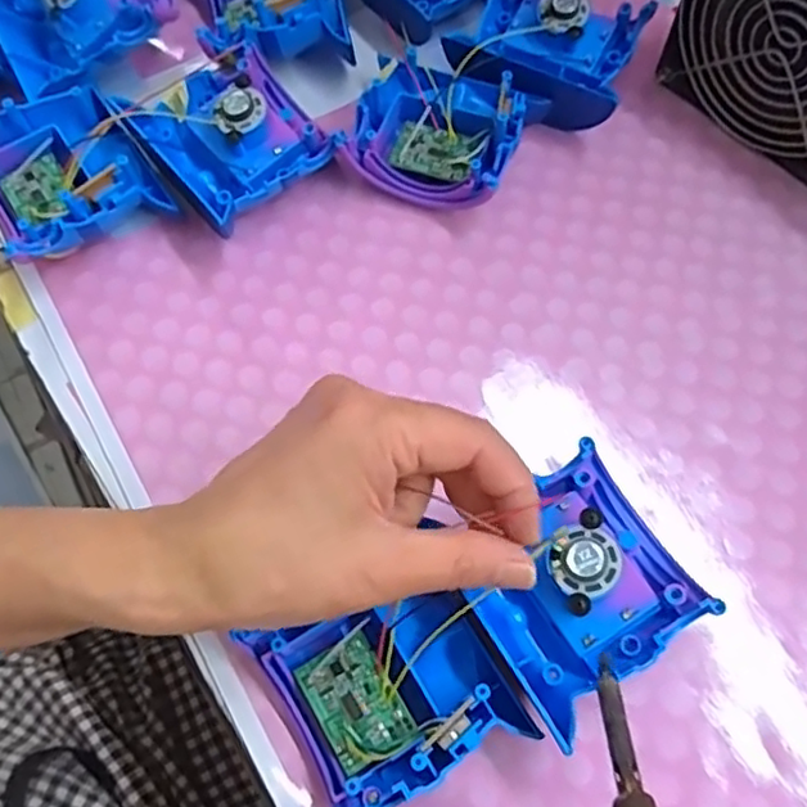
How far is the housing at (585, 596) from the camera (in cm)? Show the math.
Endpoints: (535, 480), (668, 642)
True size ~ 8.1 cm
Size in the image = sqrt((668 - 535)**2 + (642 - 480)**2) = 210 px
Focal length ~ 760 px
Distance from the camera = focal length * true size / size in the image = 760 * 8.1 / 210 = 29.3 cm
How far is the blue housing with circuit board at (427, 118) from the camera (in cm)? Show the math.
Endpoints: (335, 134), (521, 134)
True size ~ 9.6 cm
Size in the image = 521 - 335 = 186 px
Distance from the camera = focal length * true size / size in the image = 760 * 9.6 / 186 = 39.2 cm
